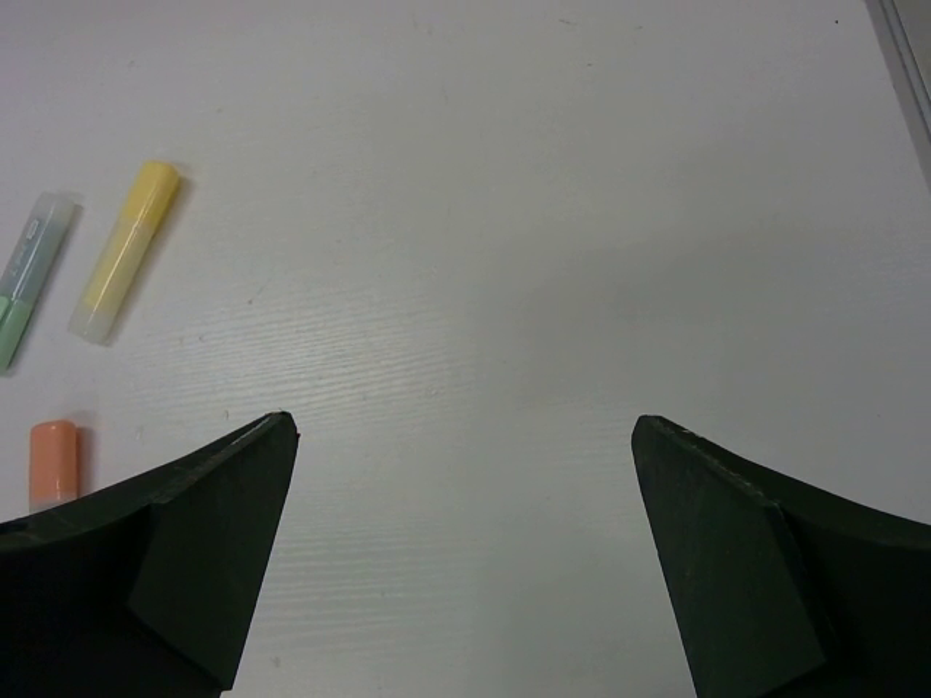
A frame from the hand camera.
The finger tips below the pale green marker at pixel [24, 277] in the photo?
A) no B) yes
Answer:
B
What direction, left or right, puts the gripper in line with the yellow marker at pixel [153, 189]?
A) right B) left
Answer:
B
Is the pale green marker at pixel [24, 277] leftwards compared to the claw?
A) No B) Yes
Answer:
B
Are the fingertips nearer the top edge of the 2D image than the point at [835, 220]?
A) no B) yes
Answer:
A
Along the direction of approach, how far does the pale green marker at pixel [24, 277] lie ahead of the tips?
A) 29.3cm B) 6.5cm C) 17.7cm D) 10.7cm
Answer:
C
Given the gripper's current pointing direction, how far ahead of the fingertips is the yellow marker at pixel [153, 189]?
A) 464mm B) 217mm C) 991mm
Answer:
B
